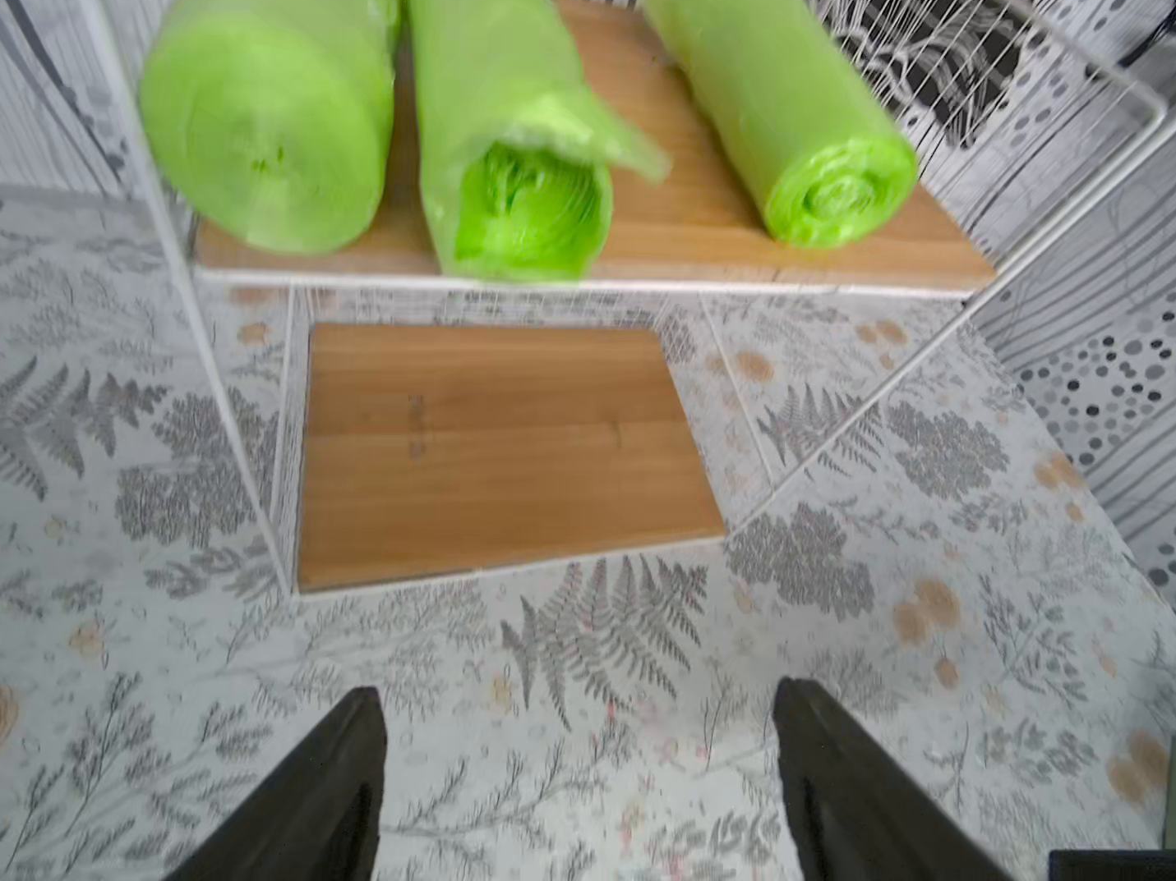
### Moving at the same steady speed straight from the camera, which could the gripper reach last, the stickered green roll @ x=524, y=139 or the light green roll @ x=820, y=153?
the light green roll

### Would placing the light green roll @ x=820, y=153 require less free space than placing the bottom board @ x=496, y=444?
yes

### Would the stickered green roll @ x=524, y=139 need a longer hook than the light green roll @ x=820, y=153 to pull it in to the camera?
no

### If a lidar swept both from the same distance, which of the bottom board @ x=496, y=444 or the light green roll @ x=820, y=153 would it hit with fewer beams?
the light green roll

### Facing the same way as the lens, would the light green roll @ x=820, y=153 be off to your left or right?
right

### If the stickered green roll @ x=524, y=139 got shoved away from the light green roll @ x=820, y=153, would it move to the right from the camera's view?
no

